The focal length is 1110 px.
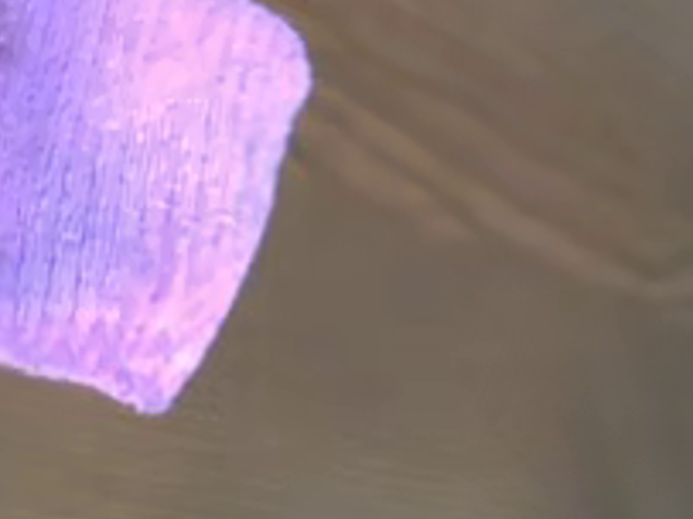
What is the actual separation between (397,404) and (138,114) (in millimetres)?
188

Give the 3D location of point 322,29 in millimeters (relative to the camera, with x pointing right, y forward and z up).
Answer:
(-11, 410, 84)

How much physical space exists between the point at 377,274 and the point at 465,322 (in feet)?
0.186

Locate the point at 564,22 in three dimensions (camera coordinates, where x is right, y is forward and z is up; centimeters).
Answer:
(9.4, 52.4, 10.6)

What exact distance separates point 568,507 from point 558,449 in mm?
29

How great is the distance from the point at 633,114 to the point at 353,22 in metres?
0.195

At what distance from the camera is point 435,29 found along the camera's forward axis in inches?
18.02

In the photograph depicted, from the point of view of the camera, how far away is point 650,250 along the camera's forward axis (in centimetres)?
57.5

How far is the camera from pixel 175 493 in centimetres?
36.0

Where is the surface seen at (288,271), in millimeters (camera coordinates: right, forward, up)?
(-22, 397, -4)

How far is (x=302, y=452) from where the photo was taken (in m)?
0.403

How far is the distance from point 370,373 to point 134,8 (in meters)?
0.186

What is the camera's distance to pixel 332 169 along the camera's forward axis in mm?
415

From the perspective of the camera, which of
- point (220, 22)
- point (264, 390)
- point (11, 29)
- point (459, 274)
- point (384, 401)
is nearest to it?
point (11, 29)

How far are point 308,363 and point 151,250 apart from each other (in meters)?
0.128

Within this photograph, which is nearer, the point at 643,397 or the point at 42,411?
the point at 42,411

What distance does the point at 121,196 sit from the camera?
289 mm

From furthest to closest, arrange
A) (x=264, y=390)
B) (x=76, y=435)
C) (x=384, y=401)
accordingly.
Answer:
(x=384, y=401) > (x=264, y=390) > (x=76, y=435)

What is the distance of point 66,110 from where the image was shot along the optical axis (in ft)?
0.931

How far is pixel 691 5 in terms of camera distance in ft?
1.985

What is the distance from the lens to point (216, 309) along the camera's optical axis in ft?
1.088

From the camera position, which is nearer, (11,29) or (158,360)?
(11,29)

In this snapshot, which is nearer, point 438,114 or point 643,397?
point 438,114
